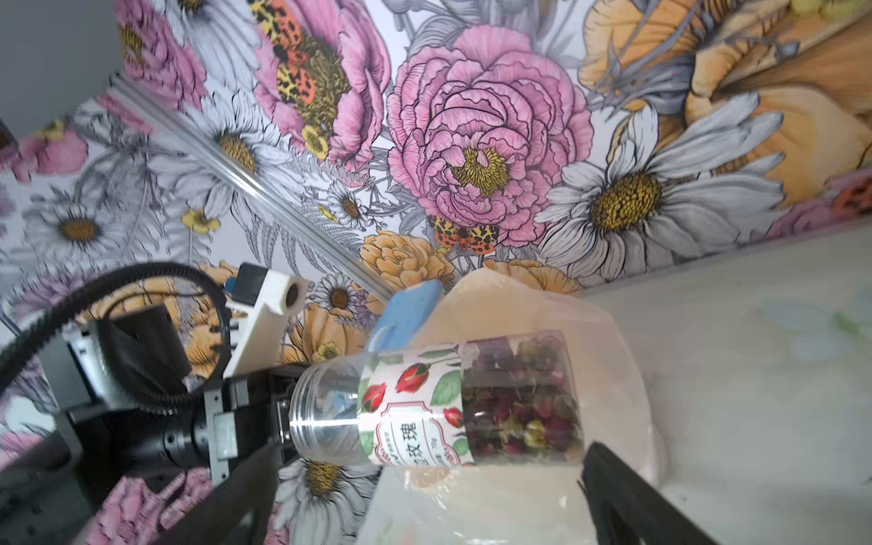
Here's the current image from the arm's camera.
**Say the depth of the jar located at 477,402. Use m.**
0.147 m.

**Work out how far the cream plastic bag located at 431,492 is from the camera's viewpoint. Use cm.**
24.6 cm.

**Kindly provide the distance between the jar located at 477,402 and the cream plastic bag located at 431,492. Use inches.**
5.7 in.

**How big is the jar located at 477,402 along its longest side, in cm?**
16.1 cm.

